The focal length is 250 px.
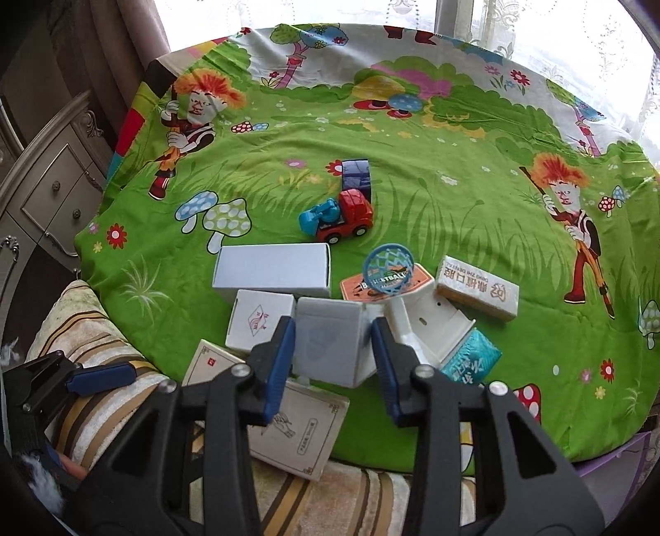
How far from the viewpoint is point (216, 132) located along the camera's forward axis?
1.129 feet

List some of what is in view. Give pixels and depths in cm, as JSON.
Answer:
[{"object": "small white box", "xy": [330, 341], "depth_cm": 11.4}]

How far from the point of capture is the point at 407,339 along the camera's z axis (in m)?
0.149

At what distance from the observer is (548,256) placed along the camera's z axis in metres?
0.210

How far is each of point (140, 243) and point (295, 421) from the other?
25.1 centimetres

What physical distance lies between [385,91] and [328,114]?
0.377ft

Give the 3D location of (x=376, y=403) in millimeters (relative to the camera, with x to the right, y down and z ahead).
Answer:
(30, 105, 158)

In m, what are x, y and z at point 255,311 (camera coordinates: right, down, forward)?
(-0.051, 0.035, 0.155)

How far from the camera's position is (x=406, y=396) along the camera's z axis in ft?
0.233

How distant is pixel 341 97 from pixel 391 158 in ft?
0.601

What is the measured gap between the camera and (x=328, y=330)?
0.116 m

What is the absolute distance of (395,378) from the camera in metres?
0.077

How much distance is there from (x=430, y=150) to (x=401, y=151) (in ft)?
0.141

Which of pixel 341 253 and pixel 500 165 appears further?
pixel 500 165

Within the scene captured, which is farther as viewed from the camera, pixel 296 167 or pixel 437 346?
pixel 296 167

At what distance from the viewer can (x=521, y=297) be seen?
19.0 cm

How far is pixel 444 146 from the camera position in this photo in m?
0.309

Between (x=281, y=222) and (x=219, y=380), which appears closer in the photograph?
(x=219, y=380)
